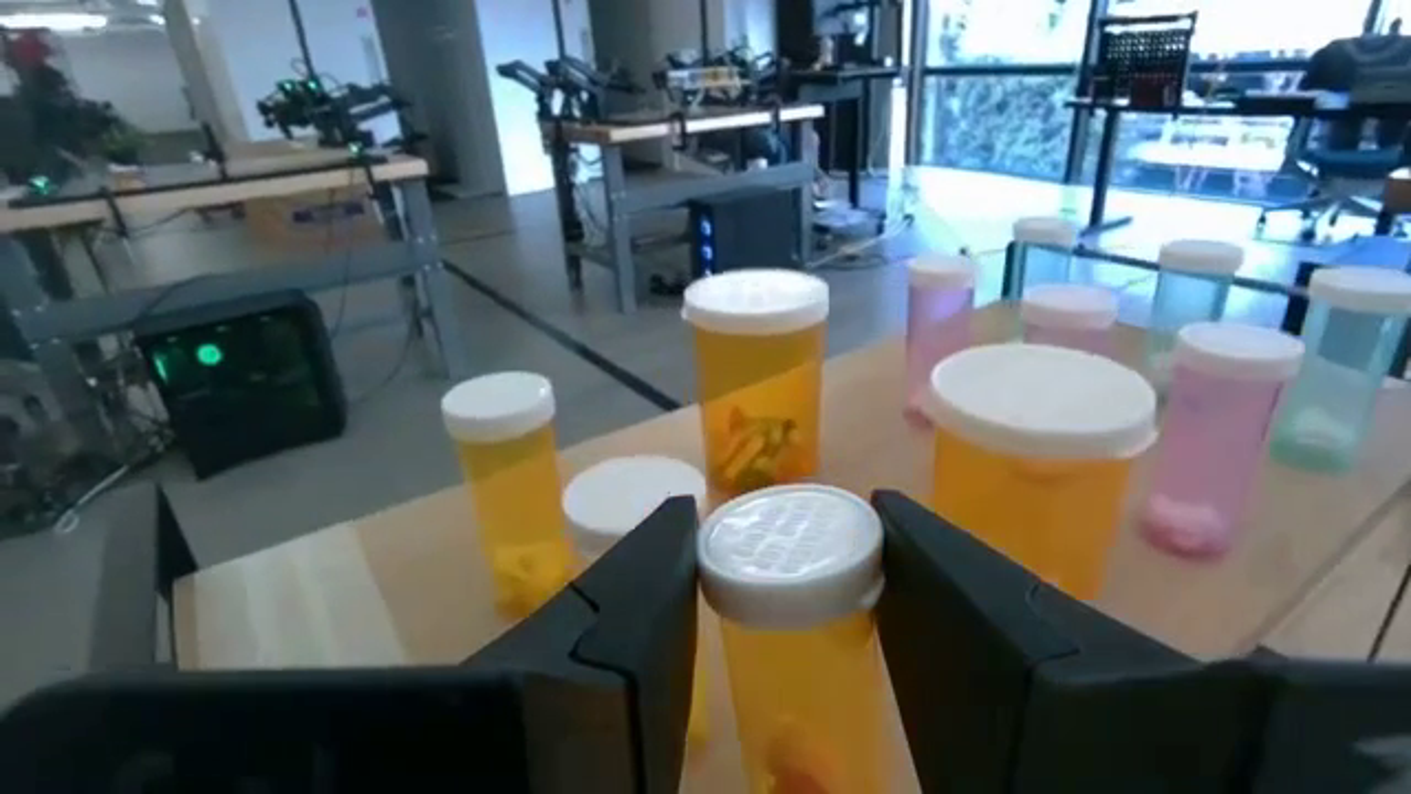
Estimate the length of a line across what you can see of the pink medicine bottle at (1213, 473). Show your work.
True span ≈ 6.4 cm
Edge pixels: (1197, 555), (1244, 324)
Apparent span = √((1244 − 1197)² + (555 − 324)²) = 236 px
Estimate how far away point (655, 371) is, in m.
2.741
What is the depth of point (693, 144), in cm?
354.4
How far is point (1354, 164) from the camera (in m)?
3.110
